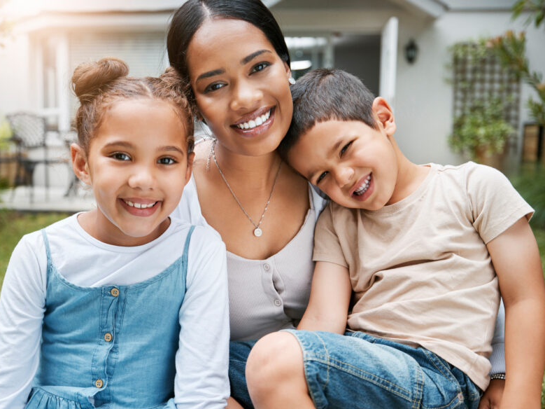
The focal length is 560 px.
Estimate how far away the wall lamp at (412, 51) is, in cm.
821.1
